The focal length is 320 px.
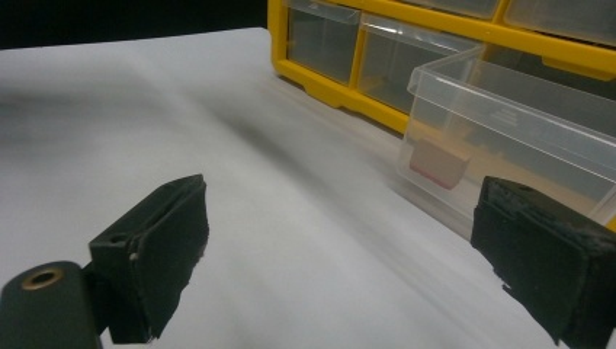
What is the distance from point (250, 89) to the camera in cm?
39.7

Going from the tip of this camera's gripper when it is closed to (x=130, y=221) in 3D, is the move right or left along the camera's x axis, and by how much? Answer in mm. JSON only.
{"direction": "left", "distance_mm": 48}

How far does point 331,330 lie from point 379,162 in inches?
6.53

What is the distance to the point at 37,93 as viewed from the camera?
34.1 centimetres

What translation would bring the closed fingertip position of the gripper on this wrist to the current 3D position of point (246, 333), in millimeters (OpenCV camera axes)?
(-39, 73, 44)

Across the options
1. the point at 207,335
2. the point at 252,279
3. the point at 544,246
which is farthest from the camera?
the point at 252,279

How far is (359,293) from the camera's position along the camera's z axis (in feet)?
0.589

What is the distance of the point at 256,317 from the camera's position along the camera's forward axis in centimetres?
16.3

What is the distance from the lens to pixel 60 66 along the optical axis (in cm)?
40.6

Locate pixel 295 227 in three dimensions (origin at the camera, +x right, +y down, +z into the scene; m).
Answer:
(-0.008, 0.037, 0.216)

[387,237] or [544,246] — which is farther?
[387,237]

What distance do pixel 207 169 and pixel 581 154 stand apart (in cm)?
23.7

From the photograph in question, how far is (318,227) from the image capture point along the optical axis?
0.714 ft

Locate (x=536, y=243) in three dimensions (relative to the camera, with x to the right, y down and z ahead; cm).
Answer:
(4.6, 1.4, 6.3)

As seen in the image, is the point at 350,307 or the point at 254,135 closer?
the point at 350,307

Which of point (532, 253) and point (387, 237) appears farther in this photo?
point (387, 237)

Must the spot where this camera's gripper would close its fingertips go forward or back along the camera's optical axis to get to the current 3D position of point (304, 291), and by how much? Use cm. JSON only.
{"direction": "forward", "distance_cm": 6.5}

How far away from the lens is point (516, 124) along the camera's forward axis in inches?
5.97

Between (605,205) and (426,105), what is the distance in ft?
0.327

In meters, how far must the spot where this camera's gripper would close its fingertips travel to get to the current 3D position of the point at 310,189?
0.137

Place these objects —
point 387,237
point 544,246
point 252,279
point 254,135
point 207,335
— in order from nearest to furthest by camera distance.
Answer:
point 544,246
point 207,335
point 252,279
point 387,237
point 254,135

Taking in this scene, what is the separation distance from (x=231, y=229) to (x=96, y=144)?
0.528ft

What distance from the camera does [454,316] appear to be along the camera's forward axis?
17.2 centimetres

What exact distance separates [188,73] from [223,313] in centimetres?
35.2

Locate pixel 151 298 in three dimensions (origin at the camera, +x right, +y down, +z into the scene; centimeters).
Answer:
(-3.3, 2.7, 6.7)

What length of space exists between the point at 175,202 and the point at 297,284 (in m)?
0.121

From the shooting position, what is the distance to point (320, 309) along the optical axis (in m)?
0.170
